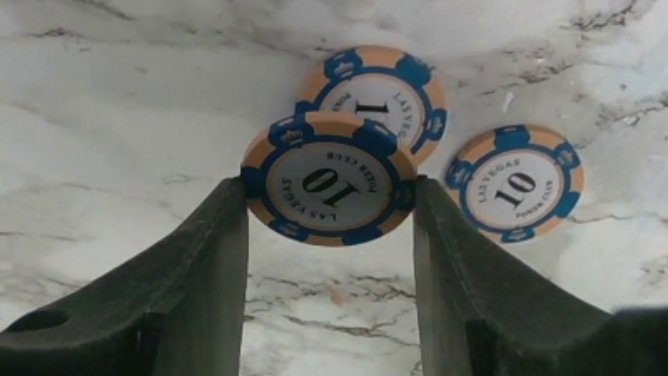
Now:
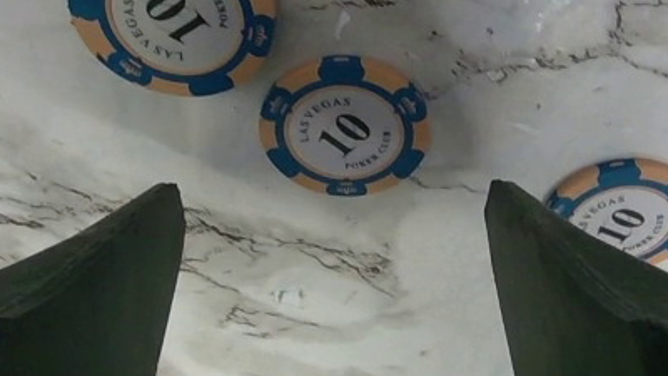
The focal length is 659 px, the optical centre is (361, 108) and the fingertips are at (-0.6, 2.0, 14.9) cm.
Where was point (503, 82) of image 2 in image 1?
[636, 124]
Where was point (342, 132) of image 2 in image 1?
[513, 188]
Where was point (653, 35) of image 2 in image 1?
out of view
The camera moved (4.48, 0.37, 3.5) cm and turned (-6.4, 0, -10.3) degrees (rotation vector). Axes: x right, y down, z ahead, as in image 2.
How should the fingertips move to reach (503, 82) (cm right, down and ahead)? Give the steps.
In image 1: (636, 124)
Lens distortion: small
With the camera's turn undone = (636, 124) rotated by (6.4, 0, 10.3) degrees = (635, 100)
Disparity in x = 635 - 503 = 132 px
Pixels from centre = 635 - 361 = 274 px
Depth = (focal length * move right - pixels from centre * move ahead) / disparity = (659 * 4.48 - 274 * 3.5) / 132 = (2952.32 - 959) / 132 = 1993.32 / 132 = 15.1 cm
Right of the camera = (x - centre x) * depth / focal length = (503 - 361) * 15.1 / 659 = 3.3 cm
Down from the camera = (y - centre y) * depth / focal length = (82 - 108) * 15.1 / 659 = -0.6 cm
From the fingertips = (right, down, depth) - fingertips = (3.3, -0.6, 15.1) - (-0.6, 2.0, 14.9) = (3.9, -2.6, 0.2) cm
Is that point where the fingertips would close? no
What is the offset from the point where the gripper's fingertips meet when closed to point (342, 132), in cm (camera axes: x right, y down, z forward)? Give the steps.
In image 1: (513, 188)
Lens distortion: small
With the camera's turn undone = (513, 188) rotated by (6.4, 0, 10.3) degrees = (502, 140)
Disparity in x = 502 - 342 = 160 px
Pixels from centre = 502 - 361 = 141 px
Depth = (focal length * move right - pixels from centre * move ahead) / disparity = (659 * 4.48 - 141 * 3.5) / 160 = (2952.32 - 493.5) / 160 = 2458.82 / 160 = 15.4 cm
Right of the camera = (x - centre x) * depth / focal length = (342 - 361) * 15.4 / 659 = -0.4 cm
Down from the camera = (y - centre y) * depth / focal length = (132 - 108) * 15.4 / 659 = 0.6 cm
From the fingertips = (right, down, depth) - fingertips = (-0.4, 0.6, 15.4) - (-0.6, 2.0, 14.9) = (0.2, -1.4, 0.5) cm
Is that point where the fingertips would close? maybe
